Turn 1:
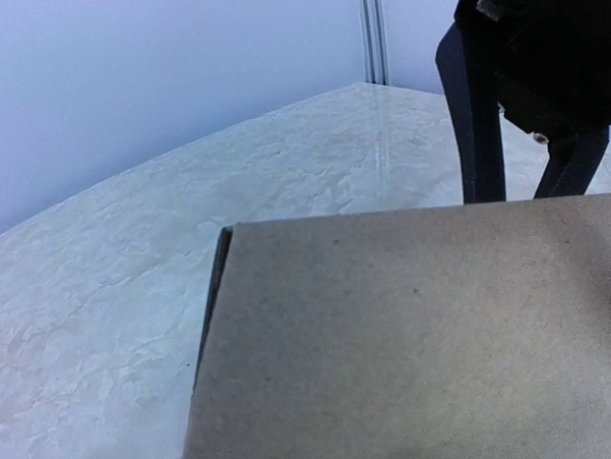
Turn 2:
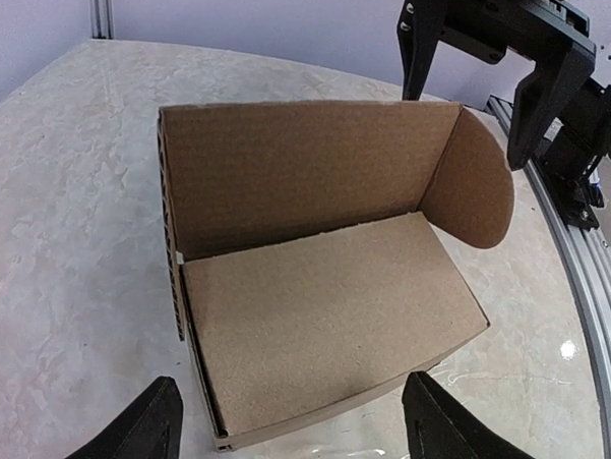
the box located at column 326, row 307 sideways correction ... 0.5 in to the right
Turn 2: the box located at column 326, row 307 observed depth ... 4.6 in
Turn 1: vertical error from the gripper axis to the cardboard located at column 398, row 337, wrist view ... 2.0 in up
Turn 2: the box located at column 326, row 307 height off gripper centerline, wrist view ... 0.3 in up
